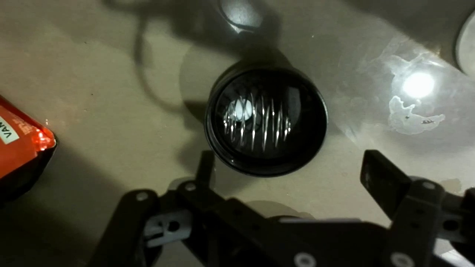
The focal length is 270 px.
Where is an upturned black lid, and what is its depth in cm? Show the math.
Location: (267, 168)
Opposite edges: (222, 161), (306, 77)
Size in pixels = √((306 − 222)² + (161 − 77)²) = 119 px
Actual size ≈ 9.4 cm
Depth = focal length × actual size ÷ size in pixels = 270 × 9.4 ÷ 119 = 21.3 cm
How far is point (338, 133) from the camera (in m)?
0.260
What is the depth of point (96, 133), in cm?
28.8
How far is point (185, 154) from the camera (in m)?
0.290
